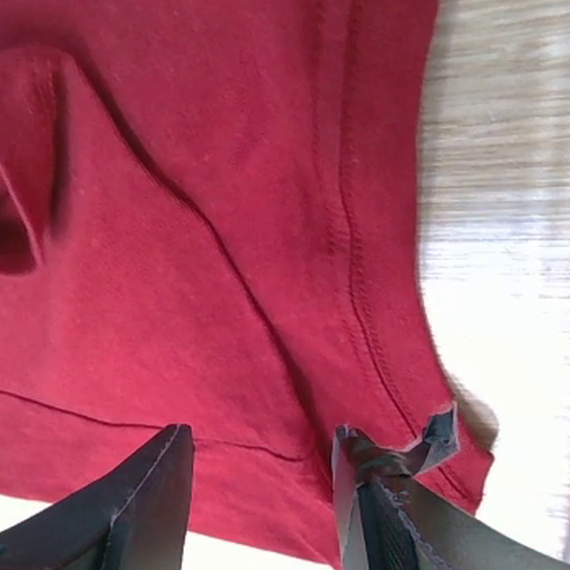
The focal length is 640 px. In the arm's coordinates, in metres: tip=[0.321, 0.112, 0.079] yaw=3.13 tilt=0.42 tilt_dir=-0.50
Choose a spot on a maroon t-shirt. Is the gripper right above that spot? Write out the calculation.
Maroon t-shirt: at (156, 168)
Going straight down, the gripper lands at: (337, 303)
Gap right in the picture ≈ -0.055 m
Gap up in the picture ≈ 0.036 m
Picture right, in the arm's axes = (cos(yaw), sin(yaw)) = (cos(3.13), sin(3.13)) = (-1.000, 0.012)
Picture up, in the arm's axes = (-sin(yaw), cos(yaw)) = (-0.012, -1.000)
Move = gap right · picture right + gap up · picture up = -0.055 · (-1.000, 0.012) + 0.036 · (-0.012, -1.000) = (0.055, -0.037) m
Target = tip + move = (0.321, 0.112) + (0.055, -0.037) = (0.376, 0.075) m
Distance to move = √(0.055² + (-0.037)²) = 0.066 m
Lined up (within 0.02 m)? 0.066 ≥ 0.02, so no
